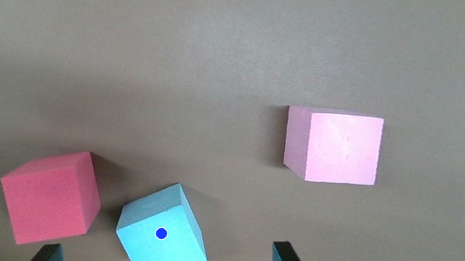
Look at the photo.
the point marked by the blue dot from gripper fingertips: 0.14 m
